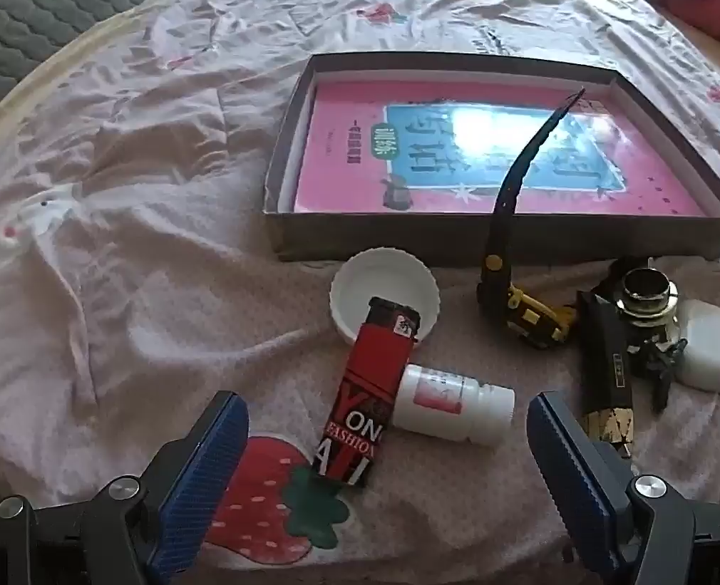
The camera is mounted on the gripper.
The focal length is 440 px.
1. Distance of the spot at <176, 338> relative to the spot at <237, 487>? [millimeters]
77 mm
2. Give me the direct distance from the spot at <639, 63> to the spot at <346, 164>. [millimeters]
458 mm
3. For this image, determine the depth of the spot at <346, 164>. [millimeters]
288 mm
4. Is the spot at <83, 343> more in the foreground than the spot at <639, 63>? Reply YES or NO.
YES
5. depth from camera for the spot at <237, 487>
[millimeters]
170 mm
